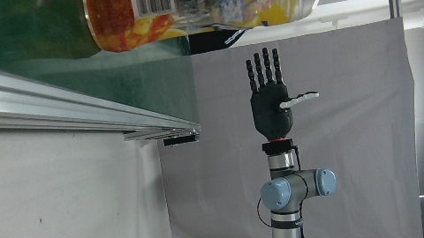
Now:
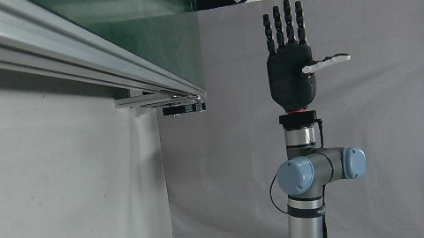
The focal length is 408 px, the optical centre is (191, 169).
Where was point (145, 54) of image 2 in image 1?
[155, 108]
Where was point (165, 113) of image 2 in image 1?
[166, 143]
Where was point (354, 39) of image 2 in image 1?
[327, 75]
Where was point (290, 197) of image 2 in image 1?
[272, 211]
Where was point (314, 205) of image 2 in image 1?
[293, 218]
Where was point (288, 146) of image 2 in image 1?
[271, 170]
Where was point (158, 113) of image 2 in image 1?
[159, 143]
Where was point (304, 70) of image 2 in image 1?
[281, 106]
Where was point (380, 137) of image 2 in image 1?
[354, 160]
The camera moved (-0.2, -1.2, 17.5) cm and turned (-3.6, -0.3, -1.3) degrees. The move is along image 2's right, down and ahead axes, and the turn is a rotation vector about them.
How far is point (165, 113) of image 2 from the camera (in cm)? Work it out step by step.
In image 1: (166, 143)
Lens distortion: small
Corrected for the turn = (166, 143) rotated by (3.6, 0.3, 1.3) degrees = (169, 117)
Shift in x = 169 − 165 = 4 px, too small to triangulate
Estimated depth ≈ 105.2 cm
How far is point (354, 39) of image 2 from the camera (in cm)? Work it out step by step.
In image 1: (327, 75)
Lens distortion: small
Corrected for the turn = (327, 75) rotated by (3.6, 0.3, 1.3) degrees = (334, 51)
Shift in x = 334 − 354 = -20 px
Pixels from centre = 334 − 191 = 143 px
Depth = (focal length × move right − pixels from centre × move ahead) / shift = (408 × (-0.2) − 143 × 17.5) / (-20) = (-81.6 − 2502.5) / (-20) = -2584.1 / (-20) = 129.2 cm
